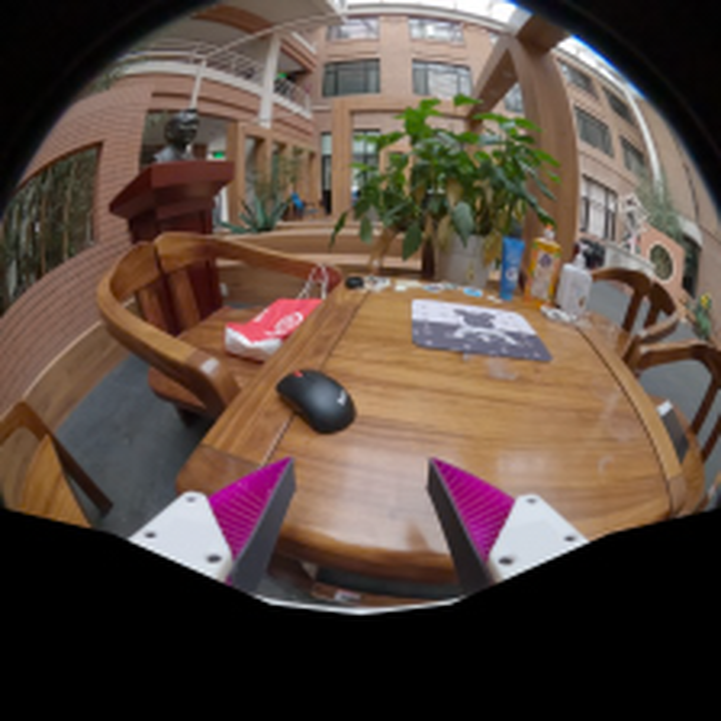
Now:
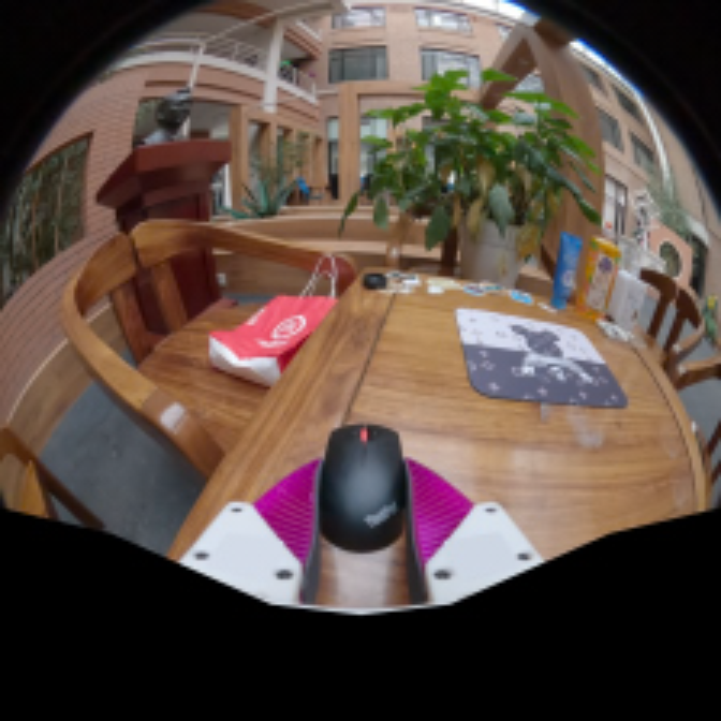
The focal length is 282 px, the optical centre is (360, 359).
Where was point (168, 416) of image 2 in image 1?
[207, 366]
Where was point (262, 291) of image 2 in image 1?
[260, 299]
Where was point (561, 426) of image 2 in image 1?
[478, 366]
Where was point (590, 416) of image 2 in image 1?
[508, 363]
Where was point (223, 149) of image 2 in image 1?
[227, 169]
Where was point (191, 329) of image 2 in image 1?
[204, 326]
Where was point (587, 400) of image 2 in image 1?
[507, 354]
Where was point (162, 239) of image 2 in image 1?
[181, 249]
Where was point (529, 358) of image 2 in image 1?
[462, 329]
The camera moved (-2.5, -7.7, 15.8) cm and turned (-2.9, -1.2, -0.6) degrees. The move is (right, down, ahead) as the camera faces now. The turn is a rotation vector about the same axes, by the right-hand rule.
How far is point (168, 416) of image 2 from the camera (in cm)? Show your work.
Same point in image 1: (207, 366)
Lens distortion: too large to triangulate
Depth ≈ 25.6 cm
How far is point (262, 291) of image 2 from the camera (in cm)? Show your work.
Same point in image 1: (260, 299)
Lens distortion: too large to triangulate
Depth ≈ 183.6 cm
